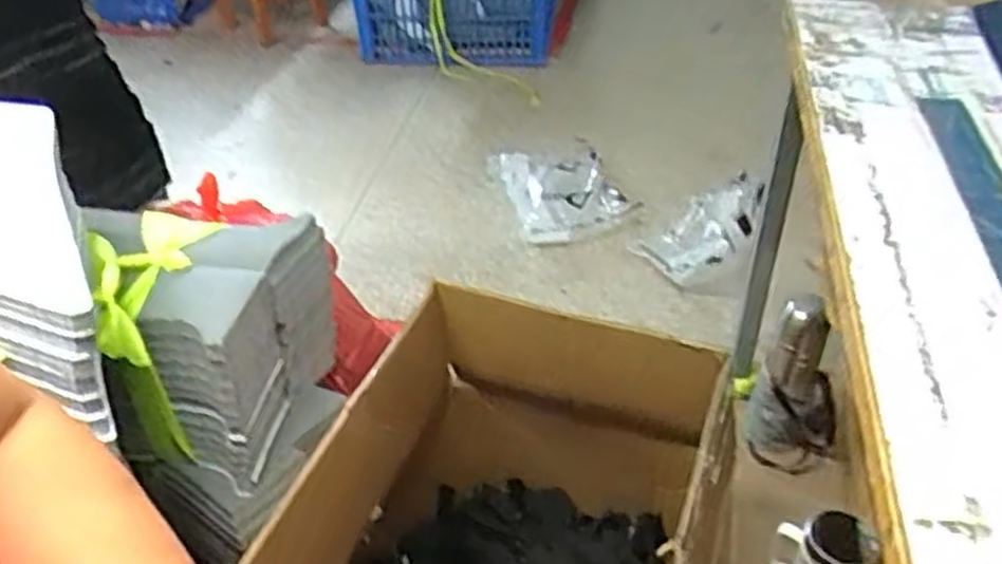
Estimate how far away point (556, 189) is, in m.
1.861
